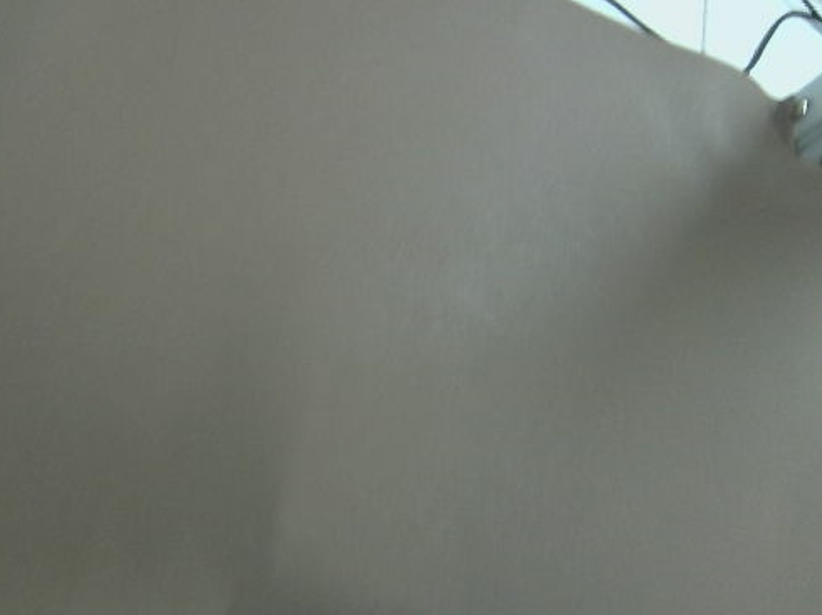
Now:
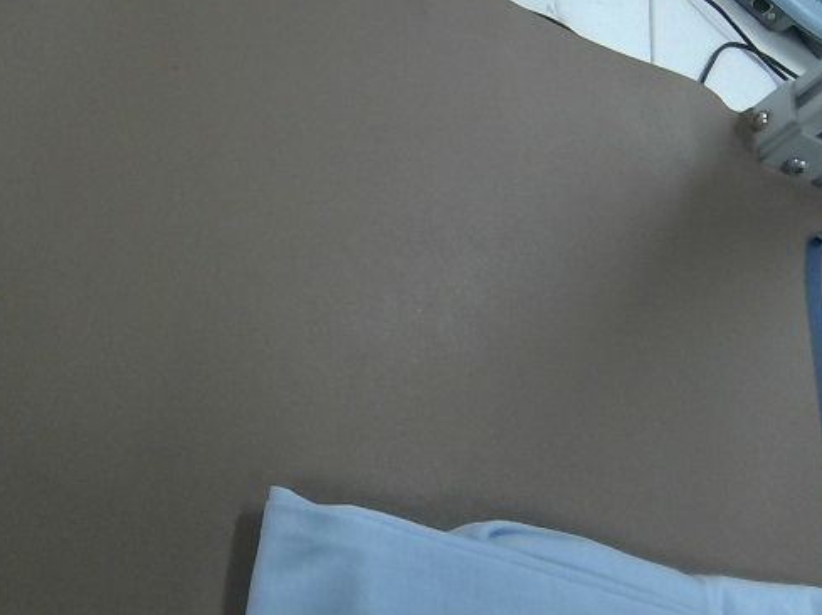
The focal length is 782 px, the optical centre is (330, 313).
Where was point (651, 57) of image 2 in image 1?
[701, 32]
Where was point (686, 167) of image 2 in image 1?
[714, 160]
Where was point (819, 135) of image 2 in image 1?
out of view
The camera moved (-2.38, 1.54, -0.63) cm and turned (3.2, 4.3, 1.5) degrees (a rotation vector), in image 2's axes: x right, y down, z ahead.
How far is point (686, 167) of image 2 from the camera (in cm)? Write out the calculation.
Same point in image 1: (714, 160)
Lens distortion: small
Corrected for the turn = (714, 160) rotated by (-3.2, -4.3, -1.5) degrees = (637, 200)
Disparity in x = 637 − 686 = -49 px
Pixels from centre = 637 − 330 = 307 px
Depth = (focal length × move right − pixels from centre × move ahead) / disparity = (782 × (-2.38) − 307 × (-0.63)) / (-49) = (-1861.16 − (-193.41)) / (-49) = -1667.75 / (-49) = 34.0 cm
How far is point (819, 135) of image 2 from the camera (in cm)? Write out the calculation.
Same point in image 1: out of view, so can't triangulate
Estimated depth ≈ 33.7 cm
